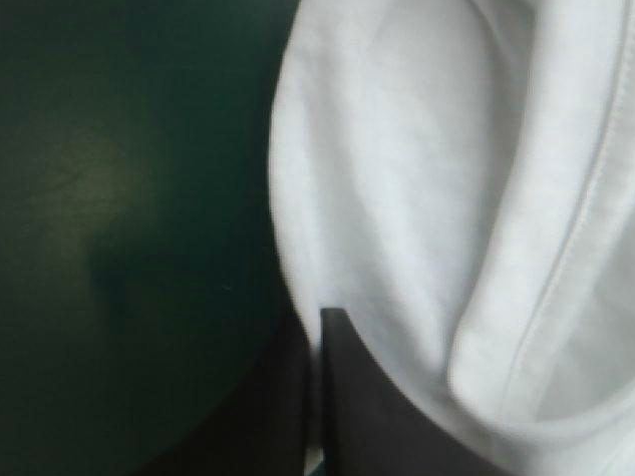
<question>what is distance of the surface at (557,35) to the camera
Use cm.</question>
<answer>10.4</answer>
<question>Say which is nearer to the lens: the surface at (495,379) or the surface at (247,156).</question>
<answer>surface at (247,156)</answer>
<question>Please compute the straight-line distance between the surface at (129,87) and the surface at (213,215). Use cm.</question>
<answer>3.1</answer>
<question>Could you estimate how far the surface at (235,185) is from the camera? Use cm.</question>
<answer>10.8</answer>
<question>I need to know which is nearer the camera, the surface at (218,349) or the surface at (129,87).</question>
<answer>surface at (129,87)</answer>
<question>Depth reading at the surface at (213,215)? Use cm.</question>
<answer>11.0</answer>
